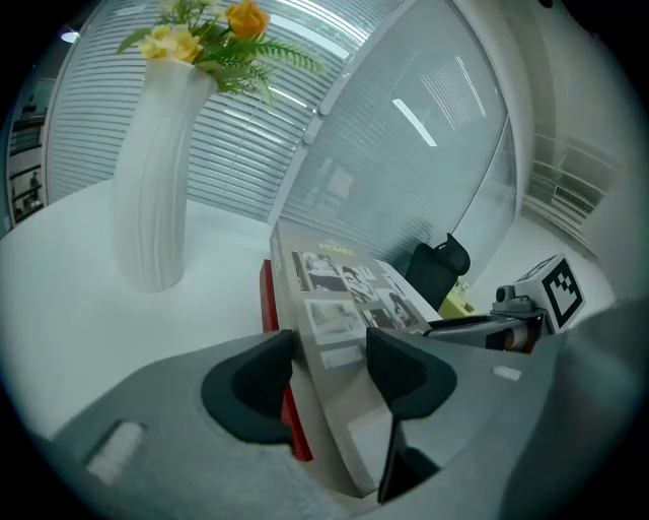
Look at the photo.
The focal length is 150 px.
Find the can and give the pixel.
I don't see a can.
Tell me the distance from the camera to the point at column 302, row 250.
14.5 cm.
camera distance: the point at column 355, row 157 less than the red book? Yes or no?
No.
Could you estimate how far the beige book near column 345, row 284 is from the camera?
13.4 cm.
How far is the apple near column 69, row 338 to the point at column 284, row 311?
I don't see the apple anywhere in the frame.
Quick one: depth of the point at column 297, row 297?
10.8 cm.
